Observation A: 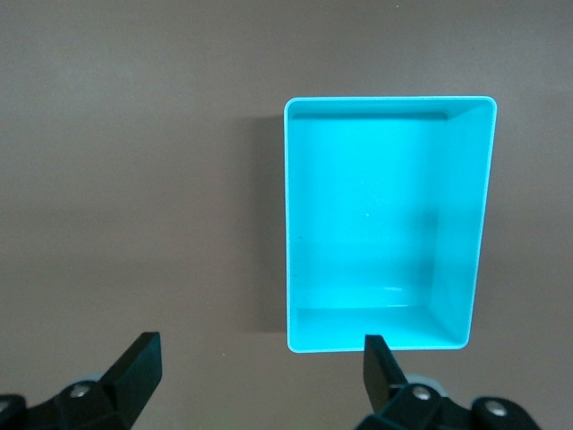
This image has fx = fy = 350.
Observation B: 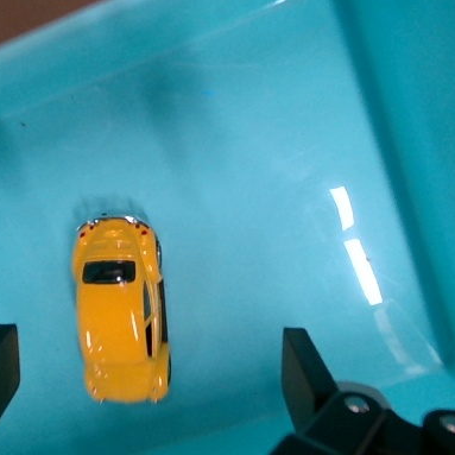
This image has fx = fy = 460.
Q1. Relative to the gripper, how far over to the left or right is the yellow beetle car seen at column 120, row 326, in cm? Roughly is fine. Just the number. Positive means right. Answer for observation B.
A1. -2

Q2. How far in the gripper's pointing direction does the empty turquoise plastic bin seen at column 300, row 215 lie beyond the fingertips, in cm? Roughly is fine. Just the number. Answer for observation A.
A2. 35

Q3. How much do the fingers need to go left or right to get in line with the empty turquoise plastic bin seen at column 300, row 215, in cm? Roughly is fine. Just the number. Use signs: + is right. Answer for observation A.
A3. 3

